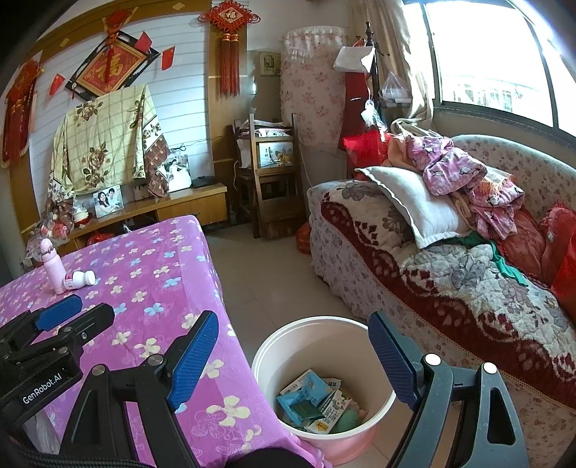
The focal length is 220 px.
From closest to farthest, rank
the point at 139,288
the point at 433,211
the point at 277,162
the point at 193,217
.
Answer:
the point at 139,288 → the point at 433,211 → the point at 193,217 → the point at 277,162

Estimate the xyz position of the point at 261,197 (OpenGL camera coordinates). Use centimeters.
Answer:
(-20.2, 42.1, -155.6)

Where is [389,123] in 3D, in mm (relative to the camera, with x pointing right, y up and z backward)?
(655, 873, -1171)

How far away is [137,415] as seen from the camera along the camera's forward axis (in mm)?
178

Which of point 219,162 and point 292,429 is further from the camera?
point 219,162

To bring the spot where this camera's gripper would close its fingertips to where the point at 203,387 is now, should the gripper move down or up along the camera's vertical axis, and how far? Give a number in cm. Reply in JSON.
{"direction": "down", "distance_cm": 13.3}

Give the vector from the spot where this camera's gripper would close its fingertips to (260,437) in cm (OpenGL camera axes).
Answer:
(-3.3, -16.2, -5.3)

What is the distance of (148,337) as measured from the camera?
30.1 centimetres

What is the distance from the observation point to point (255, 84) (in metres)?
1.52

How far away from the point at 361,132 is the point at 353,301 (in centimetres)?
100.5

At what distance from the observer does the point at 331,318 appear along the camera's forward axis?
0.45 m

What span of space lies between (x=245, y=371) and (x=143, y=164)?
1558 millimetres

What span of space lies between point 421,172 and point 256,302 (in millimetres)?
941

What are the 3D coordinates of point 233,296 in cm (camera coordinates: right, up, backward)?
(-28.4, -20.5, -109.1)

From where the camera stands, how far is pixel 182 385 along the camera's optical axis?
0.219ft

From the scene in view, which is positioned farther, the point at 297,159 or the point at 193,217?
the point at 297,159

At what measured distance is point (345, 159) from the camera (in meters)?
1.55

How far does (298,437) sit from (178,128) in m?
1.95

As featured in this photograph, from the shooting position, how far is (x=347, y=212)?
0.76 m

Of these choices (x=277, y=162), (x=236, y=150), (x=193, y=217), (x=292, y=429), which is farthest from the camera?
(x=236, y=150)

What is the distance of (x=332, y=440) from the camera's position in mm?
235

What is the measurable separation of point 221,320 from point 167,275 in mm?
220

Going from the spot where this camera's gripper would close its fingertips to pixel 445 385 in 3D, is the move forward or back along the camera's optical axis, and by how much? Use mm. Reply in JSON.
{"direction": "back", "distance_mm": 76}

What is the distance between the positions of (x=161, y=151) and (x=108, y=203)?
22.43 inches

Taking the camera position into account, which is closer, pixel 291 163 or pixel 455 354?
pixel 455 354

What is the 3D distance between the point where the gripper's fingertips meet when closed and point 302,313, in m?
0.87

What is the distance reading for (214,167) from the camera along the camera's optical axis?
5.537 ft
